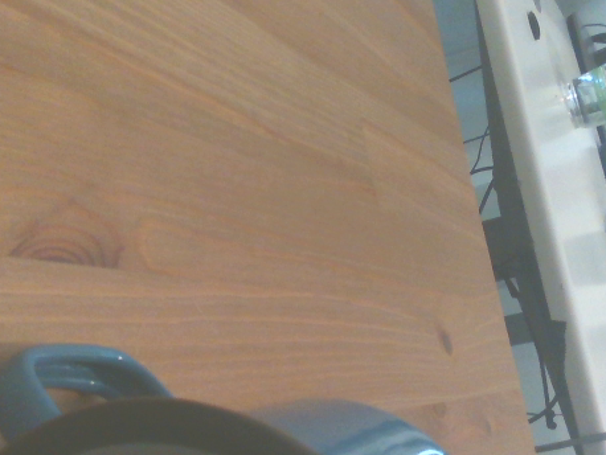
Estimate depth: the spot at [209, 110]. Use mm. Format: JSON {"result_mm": 267}
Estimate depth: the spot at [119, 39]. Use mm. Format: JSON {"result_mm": 233}
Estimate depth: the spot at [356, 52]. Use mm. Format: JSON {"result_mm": 413}
